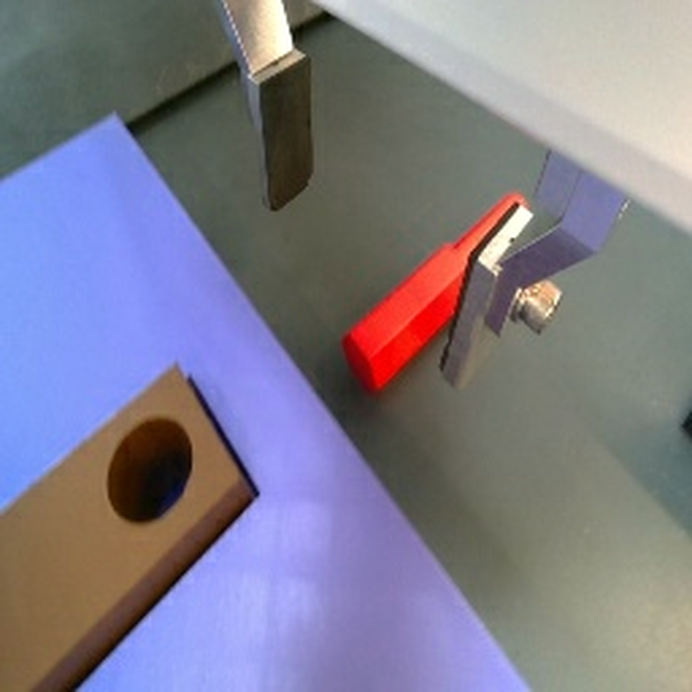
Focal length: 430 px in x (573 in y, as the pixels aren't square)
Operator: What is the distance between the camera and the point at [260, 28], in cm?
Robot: 14.2 cm
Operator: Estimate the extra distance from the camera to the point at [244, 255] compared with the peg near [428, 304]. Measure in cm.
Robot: 3.8 cm
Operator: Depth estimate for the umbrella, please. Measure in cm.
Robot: Can't see any umbrella
